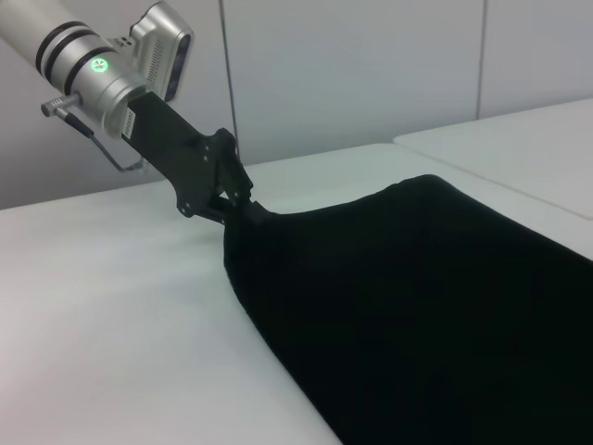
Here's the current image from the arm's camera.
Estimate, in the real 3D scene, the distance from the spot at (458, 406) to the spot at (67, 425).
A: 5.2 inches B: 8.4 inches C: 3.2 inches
B
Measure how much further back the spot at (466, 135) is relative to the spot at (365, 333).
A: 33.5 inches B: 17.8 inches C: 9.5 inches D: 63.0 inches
B
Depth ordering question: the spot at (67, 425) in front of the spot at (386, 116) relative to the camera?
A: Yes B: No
A
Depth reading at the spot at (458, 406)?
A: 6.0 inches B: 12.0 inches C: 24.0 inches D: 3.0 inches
B
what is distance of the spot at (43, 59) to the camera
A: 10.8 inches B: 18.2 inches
B
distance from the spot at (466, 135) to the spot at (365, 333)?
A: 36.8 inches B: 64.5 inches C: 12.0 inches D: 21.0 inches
D
